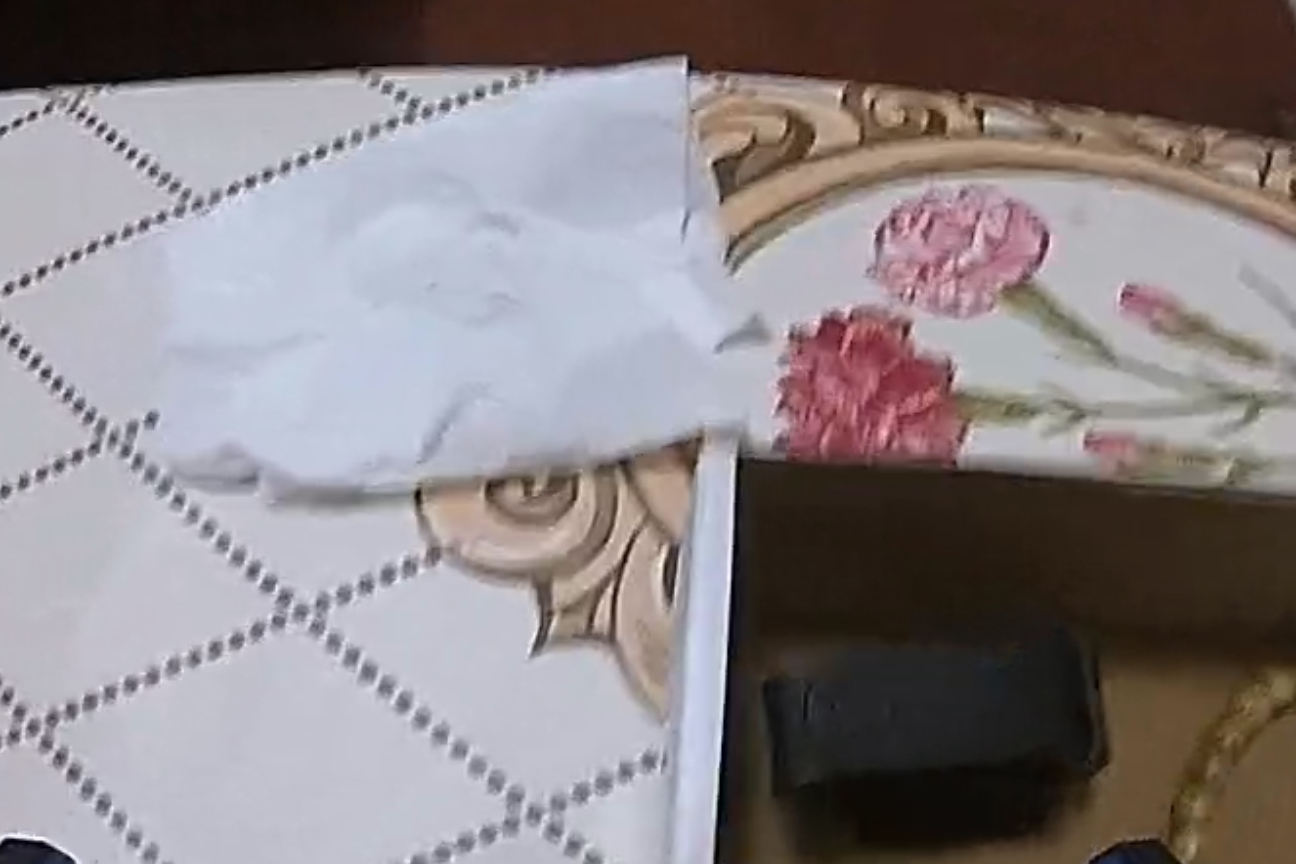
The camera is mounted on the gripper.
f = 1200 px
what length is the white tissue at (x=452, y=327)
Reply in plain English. Roughly 133 mm.
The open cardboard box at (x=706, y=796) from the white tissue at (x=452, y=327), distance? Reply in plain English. Best guess: 139 mm.
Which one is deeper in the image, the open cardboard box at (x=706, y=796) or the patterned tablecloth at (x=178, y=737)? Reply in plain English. The patterned tablecloth is farther.
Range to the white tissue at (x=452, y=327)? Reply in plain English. I'd estimate 261 mm.
